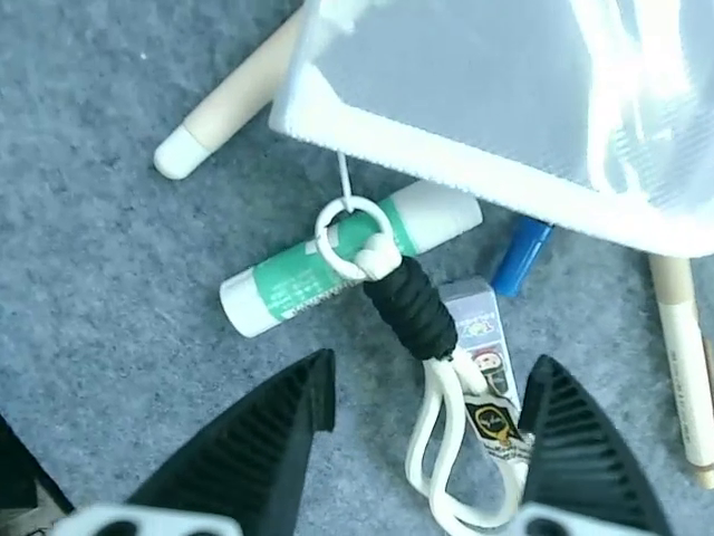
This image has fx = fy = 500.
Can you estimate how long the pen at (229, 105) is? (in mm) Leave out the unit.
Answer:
53
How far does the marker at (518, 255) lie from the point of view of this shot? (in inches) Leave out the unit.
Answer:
6.2
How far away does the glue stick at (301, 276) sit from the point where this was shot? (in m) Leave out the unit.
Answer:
0.149
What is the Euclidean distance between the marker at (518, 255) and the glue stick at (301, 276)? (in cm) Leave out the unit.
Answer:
6.8
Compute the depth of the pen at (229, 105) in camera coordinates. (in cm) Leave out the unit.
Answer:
14.3
